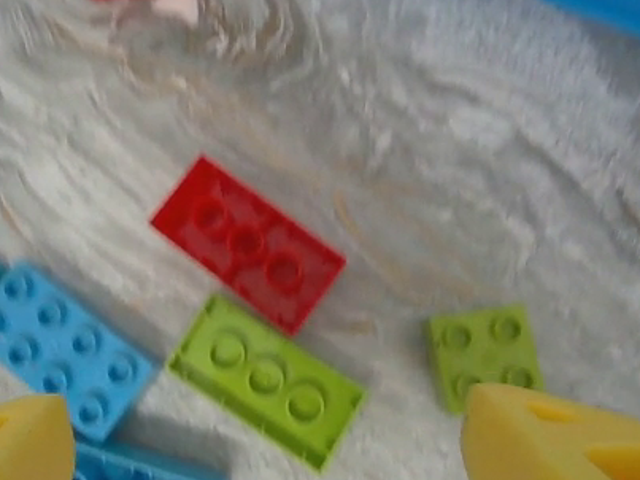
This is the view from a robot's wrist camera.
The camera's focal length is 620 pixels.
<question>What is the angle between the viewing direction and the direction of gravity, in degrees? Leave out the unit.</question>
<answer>9</answer>
